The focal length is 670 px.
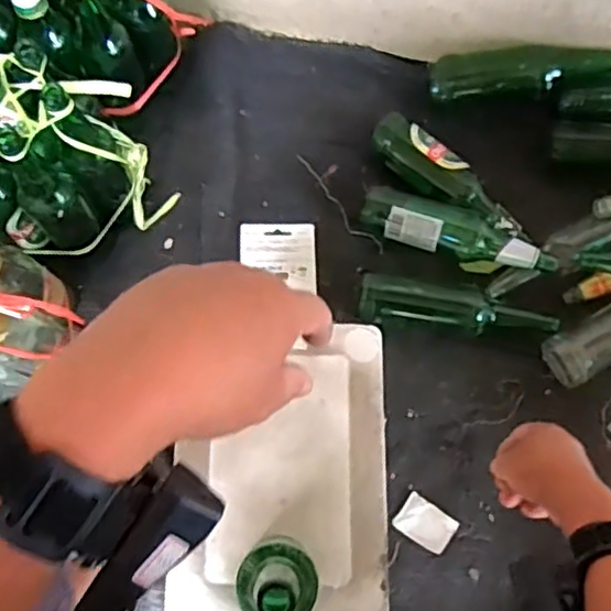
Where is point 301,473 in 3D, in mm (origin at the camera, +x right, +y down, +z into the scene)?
(-5, 183, 731)

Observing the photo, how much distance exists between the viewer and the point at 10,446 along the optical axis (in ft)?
0.84

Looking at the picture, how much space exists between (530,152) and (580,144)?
0.07 m

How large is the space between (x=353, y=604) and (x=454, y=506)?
225 mm

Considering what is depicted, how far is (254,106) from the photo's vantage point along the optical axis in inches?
38.83

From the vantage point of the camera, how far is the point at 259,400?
31.5 centimetres

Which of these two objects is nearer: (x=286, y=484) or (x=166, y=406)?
(x=166, y=406)

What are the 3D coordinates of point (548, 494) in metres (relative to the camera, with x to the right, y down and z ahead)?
(0.207, 0.161, 0.572)

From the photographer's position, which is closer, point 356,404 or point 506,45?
point 356,404

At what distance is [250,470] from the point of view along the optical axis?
727mm

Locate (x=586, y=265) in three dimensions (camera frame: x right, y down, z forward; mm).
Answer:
(372, -53, 893)

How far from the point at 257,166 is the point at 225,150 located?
0.05m

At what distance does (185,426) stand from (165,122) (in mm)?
761

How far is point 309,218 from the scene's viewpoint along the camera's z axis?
3.108 ft

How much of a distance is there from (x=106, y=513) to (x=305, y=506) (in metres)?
0.46

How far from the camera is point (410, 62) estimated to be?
0.98 metres

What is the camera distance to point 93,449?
264 millimetres

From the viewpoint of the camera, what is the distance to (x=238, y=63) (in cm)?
100.3

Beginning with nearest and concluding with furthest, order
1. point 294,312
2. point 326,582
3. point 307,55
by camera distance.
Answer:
point 294,312 < point 326,582 < point 307,55

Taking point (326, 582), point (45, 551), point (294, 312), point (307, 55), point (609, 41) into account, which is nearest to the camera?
point (45, 551)

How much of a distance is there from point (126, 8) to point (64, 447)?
28.88 inches

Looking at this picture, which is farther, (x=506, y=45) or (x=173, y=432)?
(x=506, y=45)

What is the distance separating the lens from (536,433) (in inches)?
24.93
